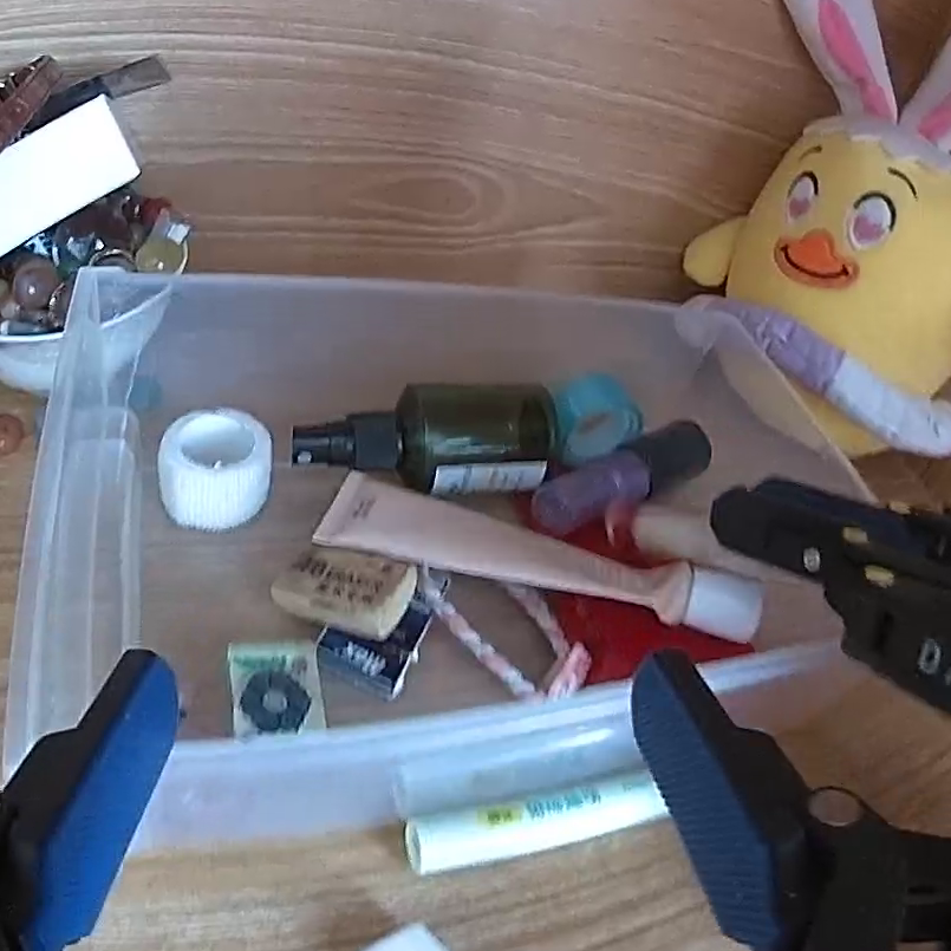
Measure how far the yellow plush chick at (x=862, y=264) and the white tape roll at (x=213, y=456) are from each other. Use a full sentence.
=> The distance from the yellow plush chick at (x=862, y=264) to the white tape roll at (x=213, y=456) is 29.6 centimetres.
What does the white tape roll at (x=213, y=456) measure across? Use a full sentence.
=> The span of the white tape roll at (x=213, y=456) from edge to edge is 3.8 centimetres.
